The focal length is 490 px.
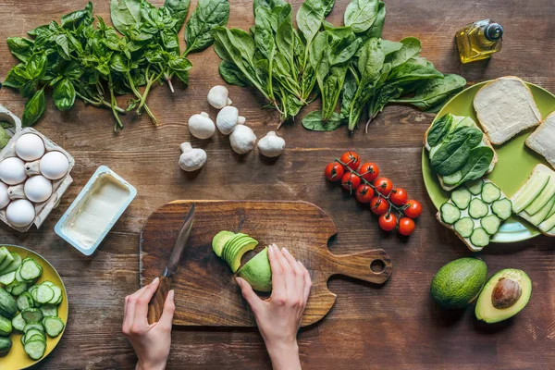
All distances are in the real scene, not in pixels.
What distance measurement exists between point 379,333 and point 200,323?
0.82 meters

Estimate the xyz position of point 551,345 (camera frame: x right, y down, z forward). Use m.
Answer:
(1.28, 0.75, 2.28)

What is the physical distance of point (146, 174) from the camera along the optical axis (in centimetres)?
224

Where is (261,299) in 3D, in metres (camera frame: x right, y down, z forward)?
(-0.07, 0.50, 2.14)

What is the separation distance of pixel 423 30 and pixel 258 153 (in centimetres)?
96

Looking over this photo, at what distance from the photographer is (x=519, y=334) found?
2275mm

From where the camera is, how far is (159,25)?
214 cm

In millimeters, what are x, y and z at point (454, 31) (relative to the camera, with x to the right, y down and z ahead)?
(829, -717, 2281)

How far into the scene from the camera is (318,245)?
2.20 meters

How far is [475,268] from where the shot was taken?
6.83ft

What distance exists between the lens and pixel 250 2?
225cm

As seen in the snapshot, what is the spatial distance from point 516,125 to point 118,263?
1.91 m

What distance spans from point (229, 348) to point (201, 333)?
148mm

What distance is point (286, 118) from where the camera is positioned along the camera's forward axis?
223cm

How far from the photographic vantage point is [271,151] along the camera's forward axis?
7.13 feet

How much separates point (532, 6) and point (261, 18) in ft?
4.20

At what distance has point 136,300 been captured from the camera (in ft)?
6.75

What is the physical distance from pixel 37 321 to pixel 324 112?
5.15ft
